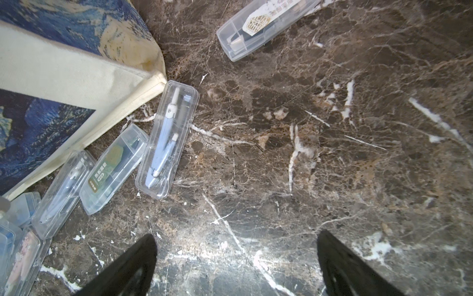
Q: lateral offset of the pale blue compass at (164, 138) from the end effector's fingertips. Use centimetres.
9.2 to the left
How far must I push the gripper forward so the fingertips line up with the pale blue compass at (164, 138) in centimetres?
12.8
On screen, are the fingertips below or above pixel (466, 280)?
above
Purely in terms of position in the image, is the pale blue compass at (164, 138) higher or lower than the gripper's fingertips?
higher
